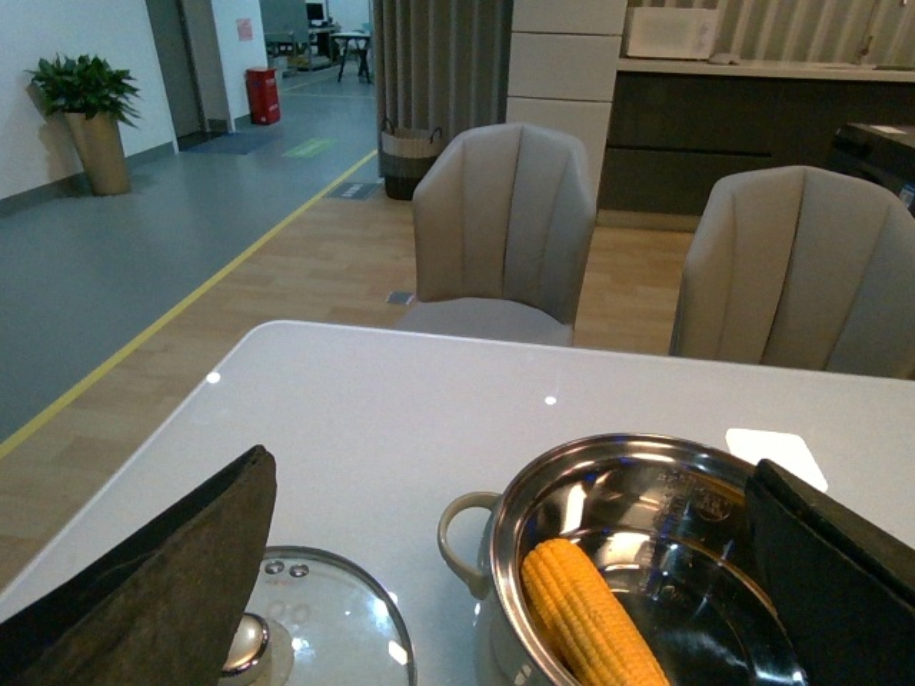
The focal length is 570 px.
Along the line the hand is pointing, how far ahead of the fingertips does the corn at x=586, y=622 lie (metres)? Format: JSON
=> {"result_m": 0.139}
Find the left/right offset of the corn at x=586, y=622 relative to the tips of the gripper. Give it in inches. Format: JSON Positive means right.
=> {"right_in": 2.8}
